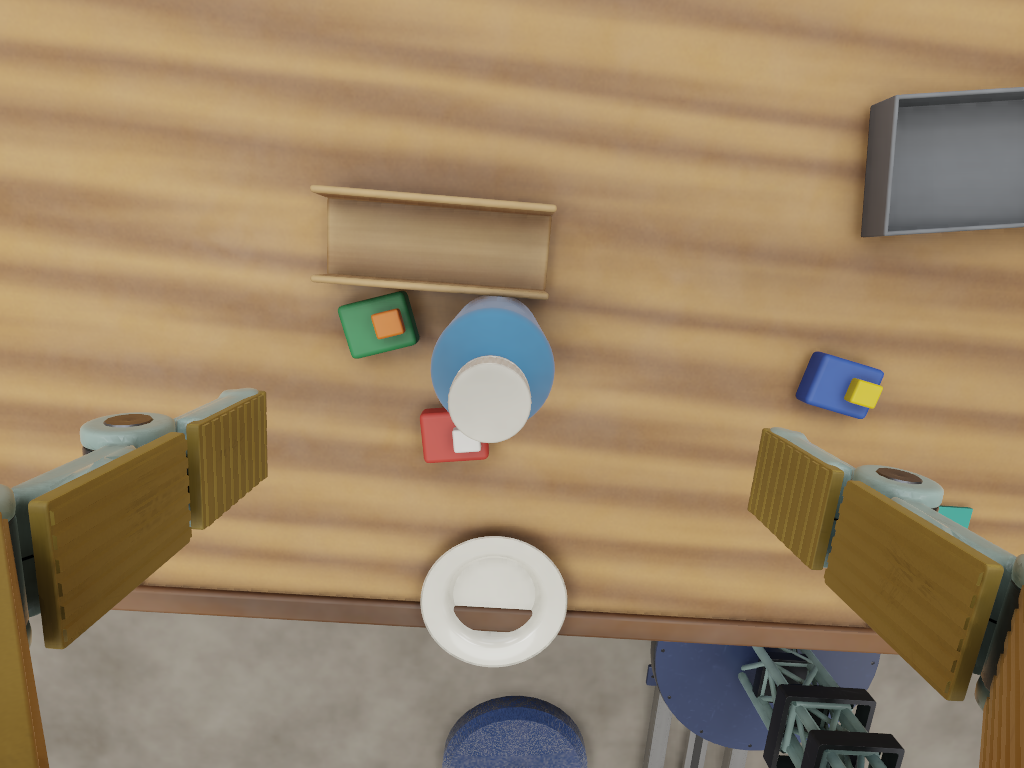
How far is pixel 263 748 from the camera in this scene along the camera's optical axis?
1.520 meters

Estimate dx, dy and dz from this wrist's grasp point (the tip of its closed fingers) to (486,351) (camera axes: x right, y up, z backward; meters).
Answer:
(-0.013, 0.039, -0.053)

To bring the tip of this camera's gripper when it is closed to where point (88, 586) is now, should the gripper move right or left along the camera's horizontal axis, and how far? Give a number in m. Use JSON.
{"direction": "left", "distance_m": 0.089}

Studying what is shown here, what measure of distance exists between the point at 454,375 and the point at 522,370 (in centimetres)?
3.2

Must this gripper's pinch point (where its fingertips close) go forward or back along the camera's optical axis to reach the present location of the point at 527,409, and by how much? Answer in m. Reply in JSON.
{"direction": "forward", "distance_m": 0.023}

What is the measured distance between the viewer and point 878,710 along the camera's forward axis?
152.5 centimetres

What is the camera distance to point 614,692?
1499mm

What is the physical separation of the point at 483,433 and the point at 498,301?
12.6 cm

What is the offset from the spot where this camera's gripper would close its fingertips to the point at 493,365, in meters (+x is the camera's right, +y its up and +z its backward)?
(-0.008, 0.032, -0.018)

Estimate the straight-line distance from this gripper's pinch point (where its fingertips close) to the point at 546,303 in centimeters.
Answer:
23.0

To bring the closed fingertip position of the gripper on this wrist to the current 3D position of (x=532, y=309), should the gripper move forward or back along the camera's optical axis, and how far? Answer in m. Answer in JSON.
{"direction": "forward", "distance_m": 0.213}

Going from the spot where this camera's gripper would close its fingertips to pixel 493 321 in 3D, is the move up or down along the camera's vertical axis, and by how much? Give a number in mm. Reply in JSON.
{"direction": "up", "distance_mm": 55}

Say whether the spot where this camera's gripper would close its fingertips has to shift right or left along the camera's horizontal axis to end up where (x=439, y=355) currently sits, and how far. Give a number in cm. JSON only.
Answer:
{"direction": "left", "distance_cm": 3.7}

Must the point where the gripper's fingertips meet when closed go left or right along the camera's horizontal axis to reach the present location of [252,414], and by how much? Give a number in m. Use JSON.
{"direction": "left", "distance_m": 0.087}

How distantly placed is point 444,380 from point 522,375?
5.7cm

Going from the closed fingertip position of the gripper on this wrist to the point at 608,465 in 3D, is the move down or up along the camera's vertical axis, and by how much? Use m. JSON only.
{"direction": "down", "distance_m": 0.041}

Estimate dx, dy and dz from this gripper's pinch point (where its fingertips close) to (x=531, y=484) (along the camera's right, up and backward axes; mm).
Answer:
(15, -57, -244)

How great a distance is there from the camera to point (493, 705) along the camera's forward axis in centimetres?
147.3

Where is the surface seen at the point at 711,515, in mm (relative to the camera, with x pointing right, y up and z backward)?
(165, -108, -451)

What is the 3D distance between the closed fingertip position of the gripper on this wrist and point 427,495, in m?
0.262
